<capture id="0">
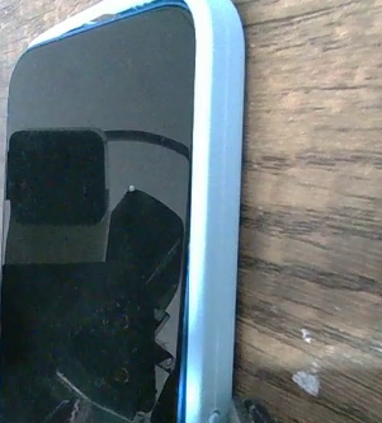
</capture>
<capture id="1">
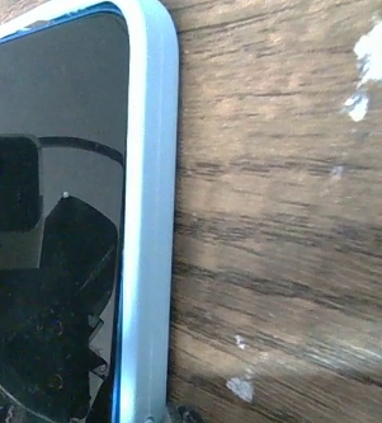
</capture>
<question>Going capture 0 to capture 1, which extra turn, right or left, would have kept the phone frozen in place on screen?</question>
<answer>Left.</answer>
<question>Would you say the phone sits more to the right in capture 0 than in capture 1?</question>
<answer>Yes.</answer>
